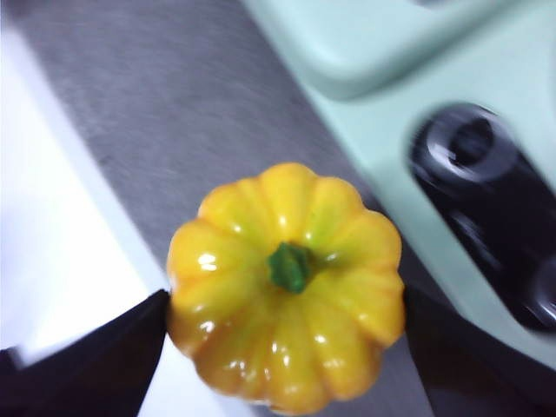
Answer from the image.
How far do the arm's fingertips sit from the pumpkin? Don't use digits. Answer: One inch
